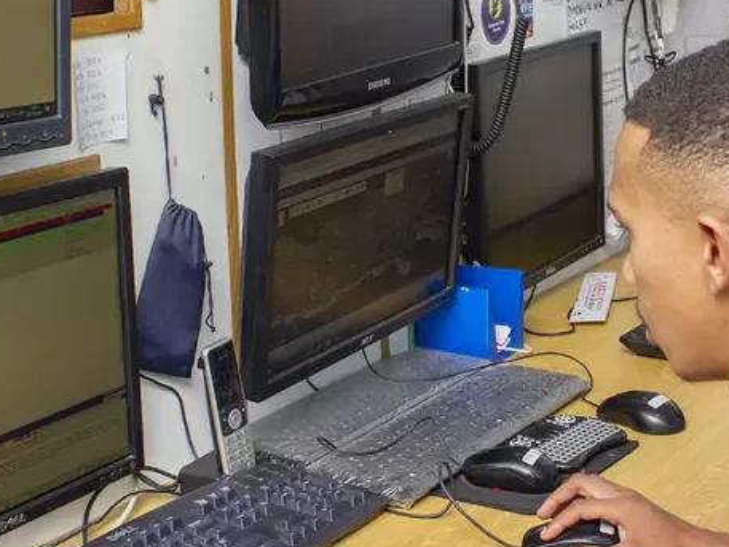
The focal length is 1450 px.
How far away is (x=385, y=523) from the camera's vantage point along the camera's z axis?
185cm

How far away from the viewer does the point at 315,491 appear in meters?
1.87

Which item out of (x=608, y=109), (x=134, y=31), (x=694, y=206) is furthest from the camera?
(x=608, y=109)

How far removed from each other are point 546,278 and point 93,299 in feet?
3.40

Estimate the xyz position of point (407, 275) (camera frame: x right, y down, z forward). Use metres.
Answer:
(0.07, 0.00, 2.23)

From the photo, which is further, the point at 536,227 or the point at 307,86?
the point at 536,227

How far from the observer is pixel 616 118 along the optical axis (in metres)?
2.96

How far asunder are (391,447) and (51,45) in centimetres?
76

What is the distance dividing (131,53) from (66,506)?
1.87ft

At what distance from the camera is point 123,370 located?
72.2 inches

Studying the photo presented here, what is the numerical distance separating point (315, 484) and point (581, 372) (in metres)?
0.66

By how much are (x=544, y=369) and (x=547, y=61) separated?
0.53 meters

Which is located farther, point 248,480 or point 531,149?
point 531,149

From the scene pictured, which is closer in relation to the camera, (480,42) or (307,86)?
(307,86)

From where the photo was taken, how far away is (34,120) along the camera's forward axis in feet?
5.19

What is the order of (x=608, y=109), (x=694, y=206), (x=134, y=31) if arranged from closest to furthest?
(x=694, y=206)
(x=134, y=31)
(x=608, y=109)

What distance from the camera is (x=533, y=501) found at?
6.16 ft

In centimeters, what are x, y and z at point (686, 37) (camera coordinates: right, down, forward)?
(71, -52, 316)

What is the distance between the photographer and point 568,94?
8.44 feet

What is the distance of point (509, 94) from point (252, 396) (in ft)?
2.34

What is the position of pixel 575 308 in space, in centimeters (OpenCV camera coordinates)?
(39, 7, 267)

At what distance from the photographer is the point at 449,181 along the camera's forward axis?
7.39 feet

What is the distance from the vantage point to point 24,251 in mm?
1659
